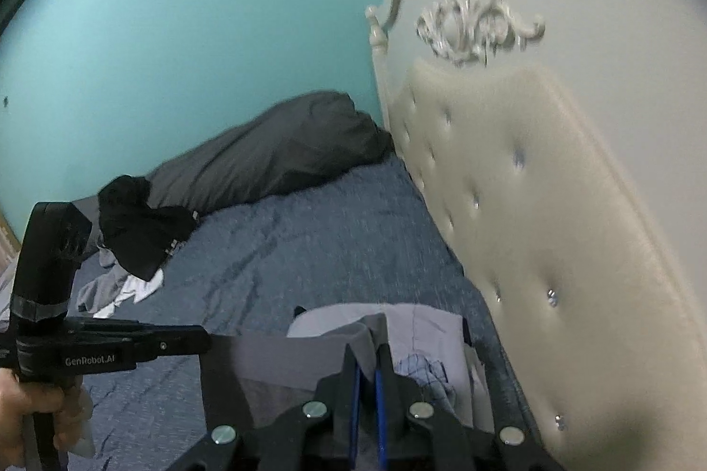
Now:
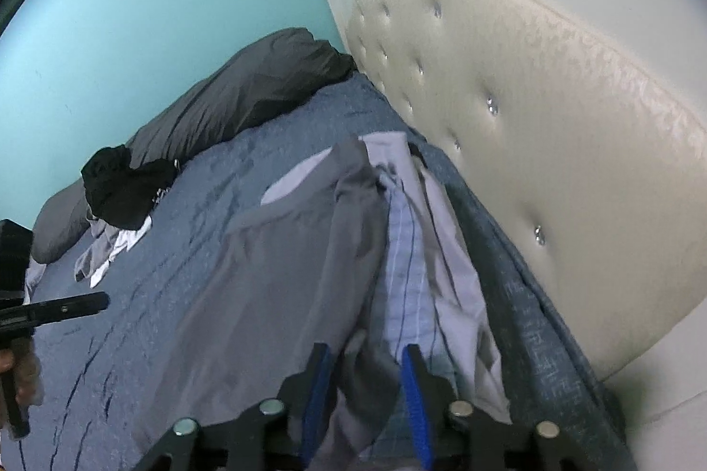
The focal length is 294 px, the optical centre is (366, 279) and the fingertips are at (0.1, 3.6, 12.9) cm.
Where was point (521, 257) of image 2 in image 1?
[537, 428]
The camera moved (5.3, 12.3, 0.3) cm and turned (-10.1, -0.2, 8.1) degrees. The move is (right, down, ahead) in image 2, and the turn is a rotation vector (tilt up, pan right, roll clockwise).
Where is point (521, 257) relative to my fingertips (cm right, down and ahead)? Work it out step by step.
In image 1: (537, 428)
Lens distortion: too large to triangulate
Depth by eye ~ 29.0 cm
Right of the camera ~ 17.1 cm
Down from the camera ~ -2.4 cm
Offset = (right, down, depth) - fingertips = (17.1, -2.4, 29.0) - (0.1, 3.6, 12.9) = (17.0, -6.0, 16.1) cm
If I closed now, would that point be between the fingertips? no
